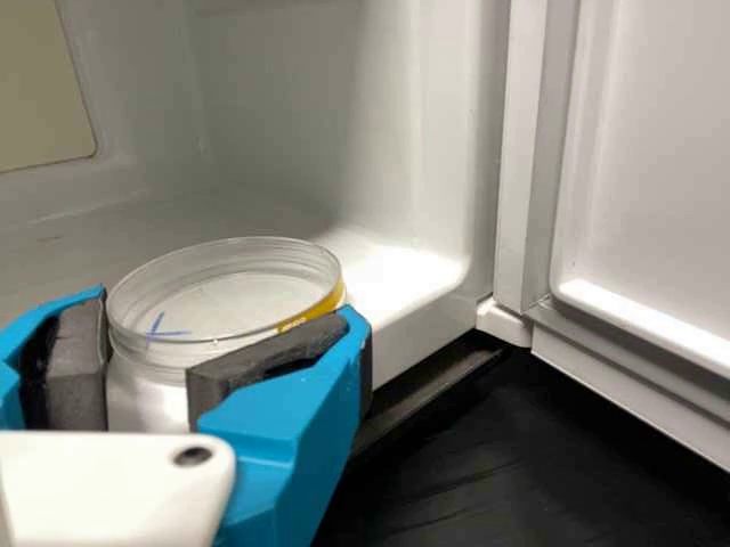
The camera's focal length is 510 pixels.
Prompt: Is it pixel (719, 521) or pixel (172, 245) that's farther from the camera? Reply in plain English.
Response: pixel (172, 245)

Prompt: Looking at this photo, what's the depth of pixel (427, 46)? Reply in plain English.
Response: It's roughly 0.216 metres from the lens.

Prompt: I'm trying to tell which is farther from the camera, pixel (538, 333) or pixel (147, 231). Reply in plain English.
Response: The farther one is pixel (147, 231).

